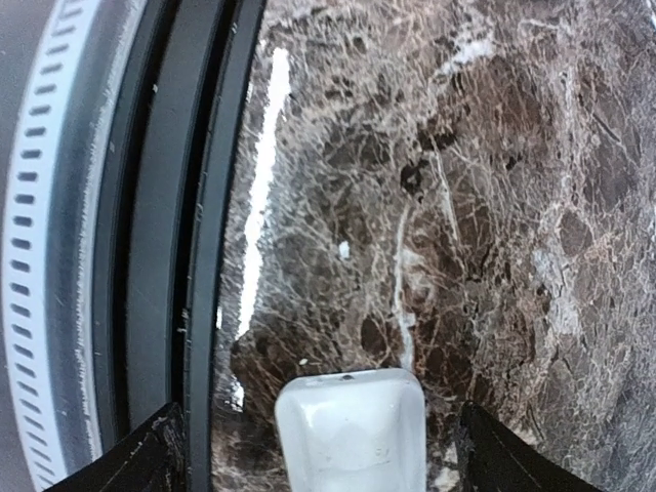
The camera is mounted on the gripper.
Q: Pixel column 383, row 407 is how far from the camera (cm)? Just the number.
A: 9.9
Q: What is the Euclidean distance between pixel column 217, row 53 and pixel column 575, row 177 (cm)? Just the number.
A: 14.6
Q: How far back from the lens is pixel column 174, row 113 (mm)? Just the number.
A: 120
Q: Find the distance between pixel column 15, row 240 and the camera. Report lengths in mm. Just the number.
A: 127
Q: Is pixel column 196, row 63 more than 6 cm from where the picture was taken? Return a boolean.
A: True
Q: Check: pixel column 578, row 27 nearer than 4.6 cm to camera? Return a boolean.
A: False
